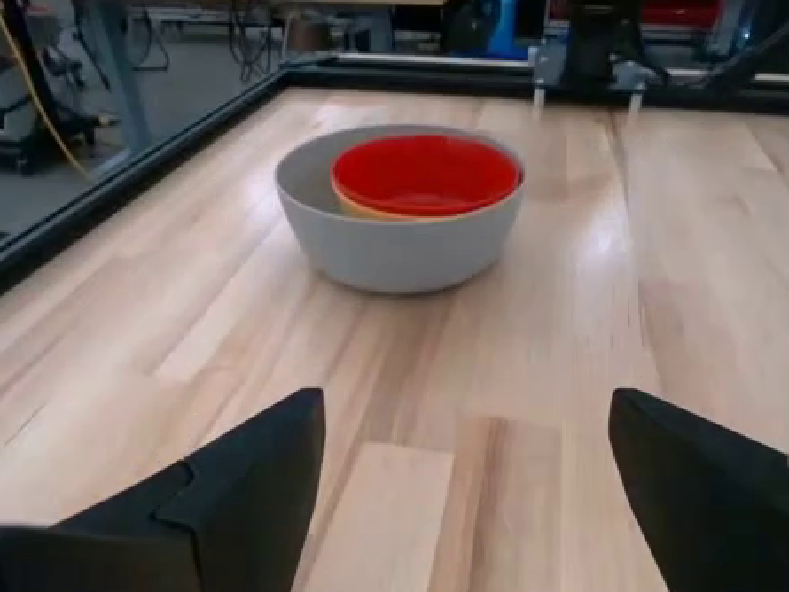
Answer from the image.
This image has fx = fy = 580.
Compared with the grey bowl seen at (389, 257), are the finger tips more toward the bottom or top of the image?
Bottom.
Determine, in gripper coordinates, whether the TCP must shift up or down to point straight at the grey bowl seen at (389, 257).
Down.
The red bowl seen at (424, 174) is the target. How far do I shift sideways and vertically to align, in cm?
0.8 centimeters left / 1.3 centimeters up.
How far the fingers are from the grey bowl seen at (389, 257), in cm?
21.3 centimeters.
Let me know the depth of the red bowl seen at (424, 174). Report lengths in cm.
40.3 centimeters.
